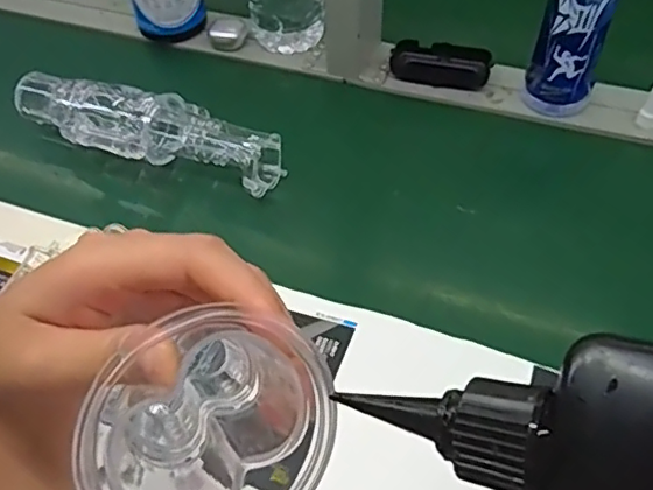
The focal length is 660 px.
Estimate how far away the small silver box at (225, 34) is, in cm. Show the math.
Endpoints: (207, 33), (249, 33)
Actual size: about 5.2 cm
Size in pixels = 249 - 207 = 42 px
Distance = focal length * actual size / size in pixels = 660 * 5.2 / 42 = 81.7 cm
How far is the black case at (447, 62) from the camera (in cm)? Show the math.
Endpoints: (389, 60), (490, 71)
Actual size: about 11.8 cm
Size in pixels = sqrt((490 - 389)^2 + (71 - 60)^2) = 102 px
Distance = focal length * actual size / size in pixels = 660 * 11.8 / 102 = 76.4 cm
